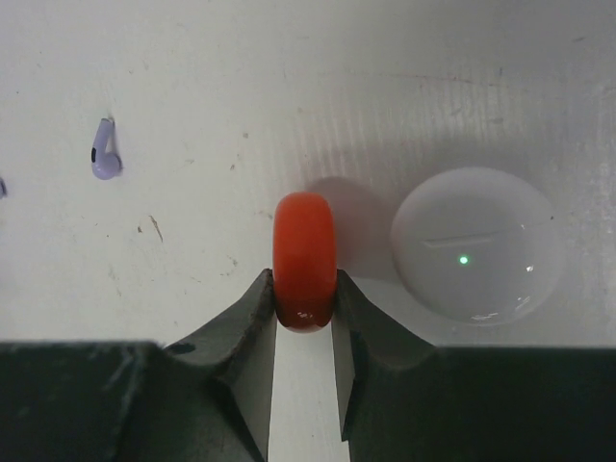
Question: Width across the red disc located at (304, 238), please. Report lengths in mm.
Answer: 19 millimeters

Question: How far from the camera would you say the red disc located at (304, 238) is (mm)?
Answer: I'd say 119 millimeters.

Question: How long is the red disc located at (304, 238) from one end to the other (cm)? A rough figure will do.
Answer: I'd say 5 centimeters.

